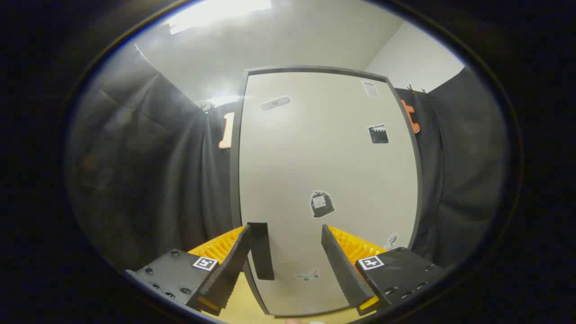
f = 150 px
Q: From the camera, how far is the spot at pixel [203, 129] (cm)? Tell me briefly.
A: From the lens, the spot at pixel [203, 129] is about 83.8 cm away.
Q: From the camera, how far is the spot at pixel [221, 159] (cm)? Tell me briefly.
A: From the lens, the spot at pixel [221, 159] is about 81.9 cm away.
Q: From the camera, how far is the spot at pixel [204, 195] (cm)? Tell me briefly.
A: From the lens, the spot at pixel [204, 195] is about 78.2 cm away.
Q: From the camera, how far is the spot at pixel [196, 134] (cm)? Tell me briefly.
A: From the lens, the spot at pixel [196, 134] is about 77.9 cm away.
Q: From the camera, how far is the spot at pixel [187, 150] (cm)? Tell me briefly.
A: From the lens, the spot at pixel [187, 150] is about 69.7 cm away.
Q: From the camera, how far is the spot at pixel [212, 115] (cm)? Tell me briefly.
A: From the lens, the spot at pixel [212, 115] is about 86.6 cm away.
